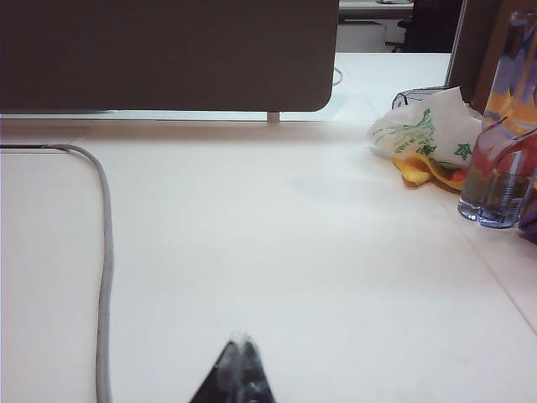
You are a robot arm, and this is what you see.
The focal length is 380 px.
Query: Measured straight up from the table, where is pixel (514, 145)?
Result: About 92 millimeters
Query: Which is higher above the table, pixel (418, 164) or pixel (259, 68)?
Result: Pixel (259, 68)
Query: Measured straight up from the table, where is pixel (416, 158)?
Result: About 22 millimeters
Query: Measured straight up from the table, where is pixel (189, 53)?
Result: About 122 millimeters
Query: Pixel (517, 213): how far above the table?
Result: About 19 millimeters
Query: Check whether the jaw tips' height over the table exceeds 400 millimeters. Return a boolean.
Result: False
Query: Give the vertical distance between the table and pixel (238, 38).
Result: About 146 millimeters
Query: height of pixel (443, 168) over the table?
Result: About 19 millimeters
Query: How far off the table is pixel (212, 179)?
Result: About 0 millimeters
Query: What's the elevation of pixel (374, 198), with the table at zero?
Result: About 0 millimeters
